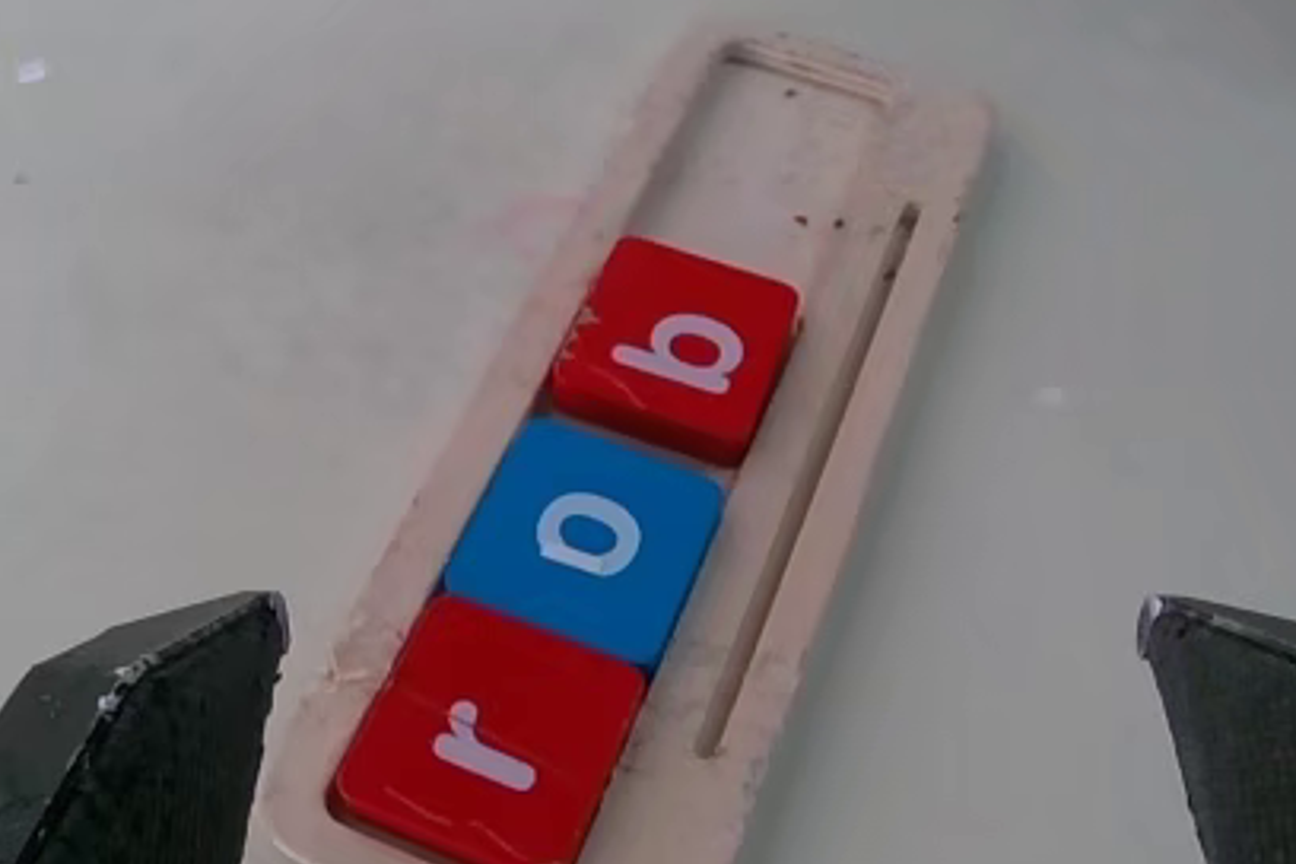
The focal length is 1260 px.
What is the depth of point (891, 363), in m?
0.201
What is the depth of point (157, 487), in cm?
19.1
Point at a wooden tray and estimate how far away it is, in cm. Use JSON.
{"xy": [776, 157], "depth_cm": 22.5}
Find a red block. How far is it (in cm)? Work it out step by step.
Location: (671, 363)
Opposite edges: (579, 315), (774, 382)
Size in pixels = √((774 − 579)² + (382 − 315)²) = 206 px
Actual size ≈ 3.2 cm
Distance from the camera = focal length × actual size / size in pixels = 1260 × 3.2 / 206 = 19.6 cm
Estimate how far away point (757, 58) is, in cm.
23.5
